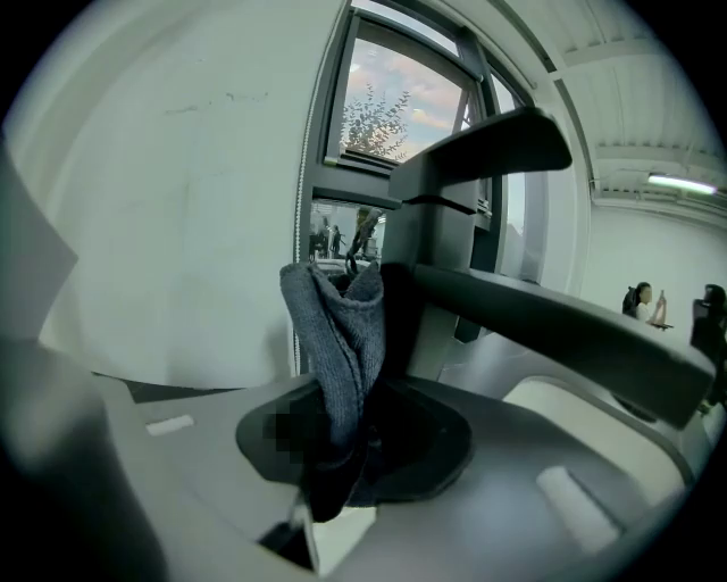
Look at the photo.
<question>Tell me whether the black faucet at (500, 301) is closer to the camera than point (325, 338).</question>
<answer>yes</answer>
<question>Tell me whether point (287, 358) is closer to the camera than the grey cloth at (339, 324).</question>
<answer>no</answer>
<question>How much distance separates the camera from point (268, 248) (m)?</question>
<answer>Close to 0.136 meters.</answer>
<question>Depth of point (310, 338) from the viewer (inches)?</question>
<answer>3.2 inches, roughly.</answer>
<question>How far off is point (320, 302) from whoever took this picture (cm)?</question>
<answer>About 8.9 centimeters.</answer>
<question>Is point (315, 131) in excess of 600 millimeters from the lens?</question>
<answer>no</answer>
